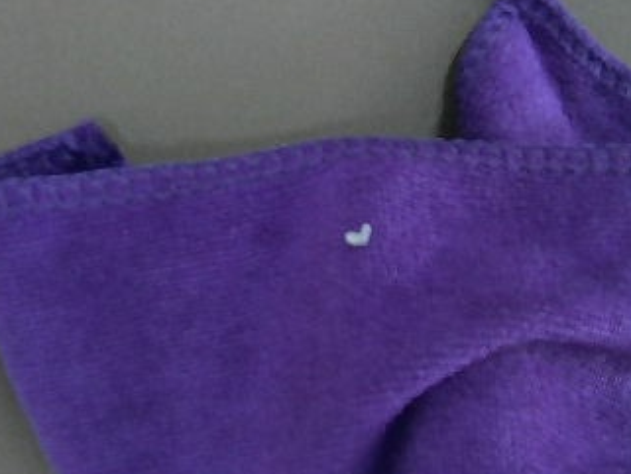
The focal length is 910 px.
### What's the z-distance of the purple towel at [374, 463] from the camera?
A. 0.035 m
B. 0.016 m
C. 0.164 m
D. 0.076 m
C. 0.164 m

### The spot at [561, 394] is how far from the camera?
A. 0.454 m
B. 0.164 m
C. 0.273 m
B. 0.164 m

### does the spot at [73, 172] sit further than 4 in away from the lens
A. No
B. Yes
B. Yes

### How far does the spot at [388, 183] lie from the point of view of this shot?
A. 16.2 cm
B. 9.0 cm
A. 16.2 cm

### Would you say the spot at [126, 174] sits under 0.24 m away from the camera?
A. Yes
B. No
A. Yes

